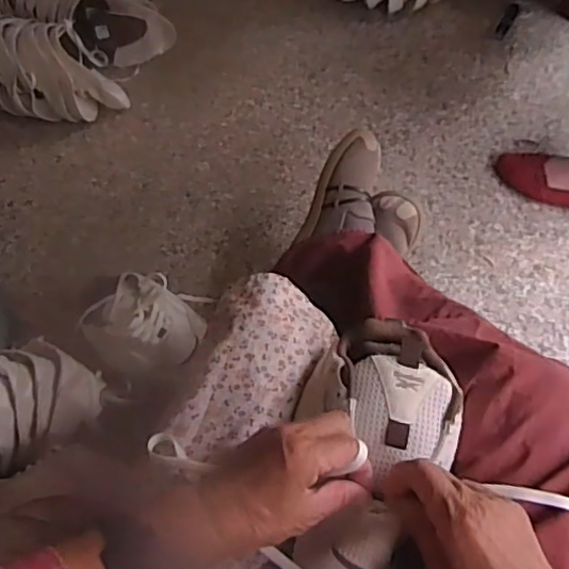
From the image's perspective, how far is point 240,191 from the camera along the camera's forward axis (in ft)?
3.73

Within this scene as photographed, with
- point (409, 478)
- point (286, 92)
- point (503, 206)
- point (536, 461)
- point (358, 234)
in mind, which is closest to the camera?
point (409, 478)

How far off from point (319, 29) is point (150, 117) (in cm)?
43.9

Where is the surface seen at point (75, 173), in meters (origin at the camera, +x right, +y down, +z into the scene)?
(-0.410, -0.218, 1.155)

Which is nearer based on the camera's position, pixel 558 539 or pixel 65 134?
pixel 558 539

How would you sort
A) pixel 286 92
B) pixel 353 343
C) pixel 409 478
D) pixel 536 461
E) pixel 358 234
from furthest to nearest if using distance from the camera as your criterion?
pixel 286 92 > pixel 358 234 > pixel 353 343 > pixel 536 461 > pixel 409 478

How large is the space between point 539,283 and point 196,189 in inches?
24.03

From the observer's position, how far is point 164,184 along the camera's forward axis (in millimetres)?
1142

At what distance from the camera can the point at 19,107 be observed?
1176 millimetres

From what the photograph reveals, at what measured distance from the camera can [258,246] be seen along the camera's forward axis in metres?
1.08

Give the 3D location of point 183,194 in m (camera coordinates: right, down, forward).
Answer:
(-0.192, -0.170, 1.135)

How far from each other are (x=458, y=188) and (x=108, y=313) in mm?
665

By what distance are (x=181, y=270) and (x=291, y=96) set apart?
46.0 centimetres

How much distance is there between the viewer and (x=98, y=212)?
1.11 metres

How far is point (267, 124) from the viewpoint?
48.05 inches

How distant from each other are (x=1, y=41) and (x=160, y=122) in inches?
13.80

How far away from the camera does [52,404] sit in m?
0.81

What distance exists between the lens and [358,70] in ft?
4.25

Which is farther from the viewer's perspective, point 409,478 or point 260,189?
point 260,189

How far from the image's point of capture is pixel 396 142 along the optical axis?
119.9 cm

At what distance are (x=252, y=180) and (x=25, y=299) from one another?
463 millimetres

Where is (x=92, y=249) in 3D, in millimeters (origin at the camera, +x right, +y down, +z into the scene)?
(-345, -63, 1064)
